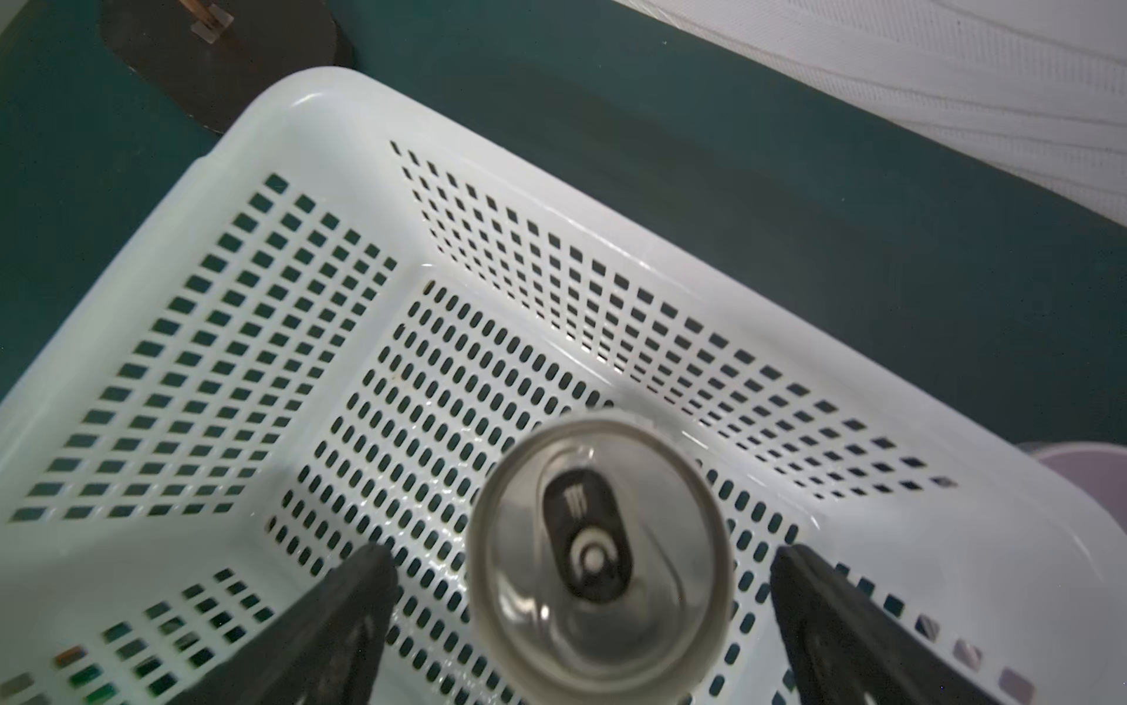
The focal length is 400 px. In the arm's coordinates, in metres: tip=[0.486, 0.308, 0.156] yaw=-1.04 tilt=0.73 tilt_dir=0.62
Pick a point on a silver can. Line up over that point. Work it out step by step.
Silver can: at (600, 551)
Going straight down, the gripper lands at: (576, 570)
Offset right in the image ≈ 0.006 m
Offset up in the image ≈ 0.007 m
Image right, in the arm's axes = (cos(yaw), sin(yaw)) = (cos(-1.04), sin(-1.04)) = (0.506, -0.862)
Image up, in the arm's axes = (-sin(yaw), cos(yaw)) = (0.862, 0.506)
Move = offset right × image right + offset up × image up = 0.006 × (0.506, -0.862) + 0.007 × (0.862, 0.506) = (0.009, -0.002) m
New position = tip + move = (0.486, 0.308) + (0.009, -0.002) = (0.495, 0.306) m
Length of the move = √(0.009² + (-0.002)²) = 0.009 m
Lined up already (within 0.02 m)? 0.009 < 0.02, so yes
